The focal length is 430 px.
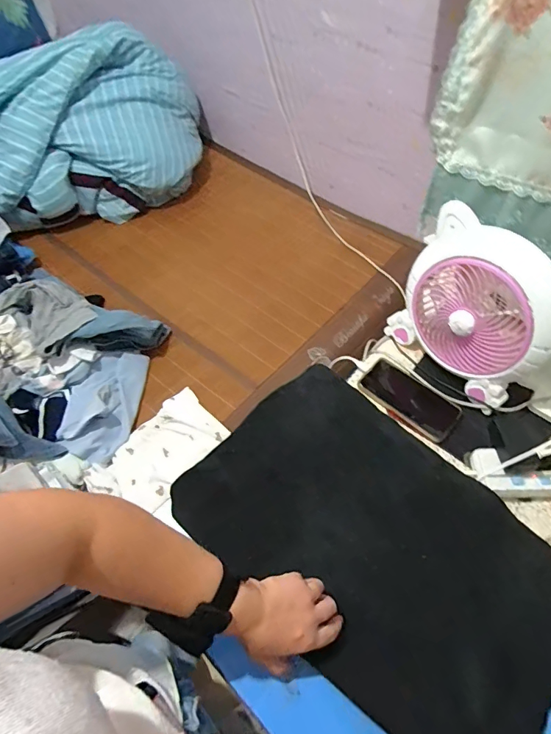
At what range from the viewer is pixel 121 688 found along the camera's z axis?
1.018 feet

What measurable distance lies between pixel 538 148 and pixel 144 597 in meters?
0.79

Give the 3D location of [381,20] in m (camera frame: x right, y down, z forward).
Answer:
(0.257, -0.834, 1.039)

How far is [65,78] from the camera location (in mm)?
1203

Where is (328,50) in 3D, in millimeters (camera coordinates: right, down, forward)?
(140, -826, 1130)

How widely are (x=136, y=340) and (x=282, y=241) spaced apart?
572 mm

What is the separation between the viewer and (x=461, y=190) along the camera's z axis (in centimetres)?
74.8

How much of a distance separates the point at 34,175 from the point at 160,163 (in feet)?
1.13

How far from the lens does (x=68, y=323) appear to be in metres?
1.03

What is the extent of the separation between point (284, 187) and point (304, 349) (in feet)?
2.27

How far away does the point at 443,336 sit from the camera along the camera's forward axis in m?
0.68

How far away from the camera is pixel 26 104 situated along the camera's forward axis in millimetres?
1189

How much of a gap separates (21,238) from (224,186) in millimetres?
636

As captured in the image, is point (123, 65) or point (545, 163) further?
point (123, 65)

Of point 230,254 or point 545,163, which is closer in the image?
point 545,163

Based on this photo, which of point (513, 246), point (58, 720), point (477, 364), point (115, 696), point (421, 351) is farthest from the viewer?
point (421, 351)

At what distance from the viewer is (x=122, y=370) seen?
1060 mm

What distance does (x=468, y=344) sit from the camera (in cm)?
62.9

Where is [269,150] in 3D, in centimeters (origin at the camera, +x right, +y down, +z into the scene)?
(-1.8, -75.6, 152.0)

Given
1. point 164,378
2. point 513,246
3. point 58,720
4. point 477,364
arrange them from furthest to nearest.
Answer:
point 164,378 → point 477,364 → point 513,246 → point 58,720

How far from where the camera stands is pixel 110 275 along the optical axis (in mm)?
1297

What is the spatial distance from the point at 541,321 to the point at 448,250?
16.5 cm

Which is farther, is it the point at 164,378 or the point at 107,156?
the point at 107,156
